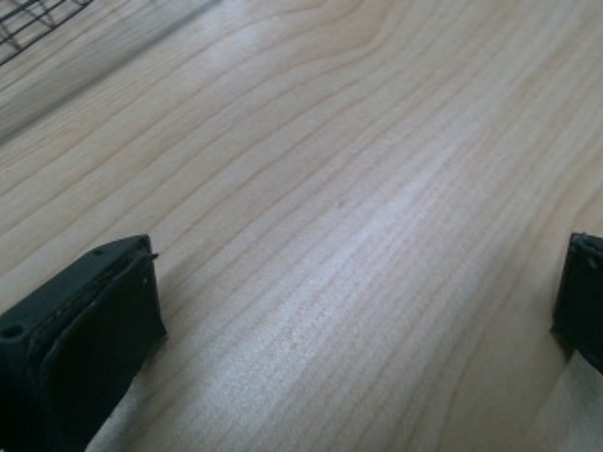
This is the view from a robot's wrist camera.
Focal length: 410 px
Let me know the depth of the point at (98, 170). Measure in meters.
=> The depth is 0.127 m.
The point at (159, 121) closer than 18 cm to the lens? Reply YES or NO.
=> YES
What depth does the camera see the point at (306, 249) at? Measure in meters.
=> About 0.112 m.
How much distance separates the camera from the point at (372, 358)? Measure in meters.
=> It's roughly 0.099 m from the lens.
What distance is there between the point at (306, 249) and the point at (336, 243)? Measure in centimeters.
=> Approximately 0.8 cm.
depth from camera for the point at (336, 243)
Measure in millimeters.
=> I'd estimate 113 mm.
